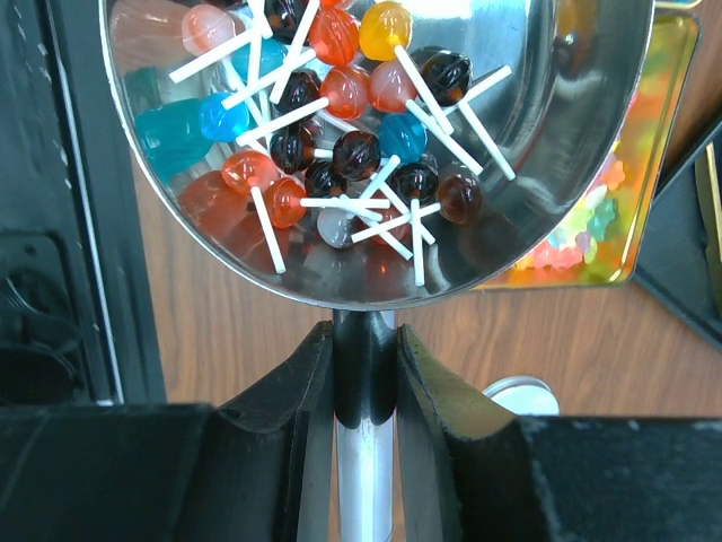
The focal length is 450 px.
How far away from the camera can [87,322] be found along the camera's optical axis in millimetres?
299

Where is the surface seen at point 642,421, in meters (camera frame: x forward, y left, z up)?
(0.033, -0.021, -0.011)

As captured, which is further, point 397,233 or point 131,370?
point 131,370

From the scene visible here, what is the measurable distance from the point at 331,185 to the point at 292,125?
0.064 ft

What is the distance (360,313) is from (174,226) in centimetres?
21.8

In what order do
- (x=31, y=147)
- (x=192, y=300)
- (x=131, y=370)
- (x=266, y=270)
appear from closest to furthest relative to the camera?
(x=266, y=270)
(x=31, y=147)
(x=192, y=300)
(x=131, y=370)

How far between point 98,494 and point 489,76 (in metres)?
0.131

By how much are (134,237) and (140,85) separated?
22.4 cm

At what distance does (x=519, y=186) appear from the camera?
12.7cm

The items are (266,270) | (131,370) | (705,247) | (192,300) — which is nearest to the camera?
(266,270)

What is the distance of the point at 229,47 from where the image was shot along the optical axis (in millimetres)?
115

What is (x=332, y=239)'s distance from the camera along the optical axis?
0.425ft

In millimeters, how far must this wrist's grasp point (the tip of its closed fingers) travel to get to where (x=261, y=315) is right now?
192

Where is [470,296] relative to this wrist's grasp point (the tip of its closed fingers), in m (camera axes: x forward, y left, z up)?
(0.206, -0.082, 0.003)

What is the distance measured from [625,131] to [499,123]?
232 mm

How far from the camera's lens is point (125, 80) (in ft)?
0.333

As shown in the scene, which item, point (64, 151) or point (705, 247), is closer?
point (64, 151)

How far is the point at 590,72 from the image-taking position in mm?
116

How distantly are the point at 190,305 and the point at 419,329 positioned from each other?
173mm

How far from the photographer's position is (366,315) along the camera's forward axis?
0.116 metres

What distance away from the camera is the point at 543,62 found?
126 millimetres

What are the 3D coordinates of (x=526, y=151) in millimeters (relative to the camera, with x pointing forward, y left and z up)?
(129, -46, 37)

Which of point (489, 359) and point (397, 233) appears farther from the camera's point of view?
point (489, 359)

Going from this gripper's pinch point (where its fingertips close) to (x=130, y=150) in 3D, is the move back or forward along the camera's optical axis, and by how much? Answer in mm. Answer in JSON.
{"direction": "forward", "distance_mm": 121}

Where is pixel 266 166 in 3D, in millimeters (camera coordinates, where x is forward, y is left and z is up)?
(125, 29, 31)

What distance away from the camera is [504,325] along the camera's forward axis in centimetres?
37.2

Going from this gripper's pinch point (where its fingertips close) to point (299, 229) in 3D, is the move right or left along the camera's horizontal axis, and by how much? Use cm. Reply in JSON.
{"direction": "left", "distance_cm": 2.0}
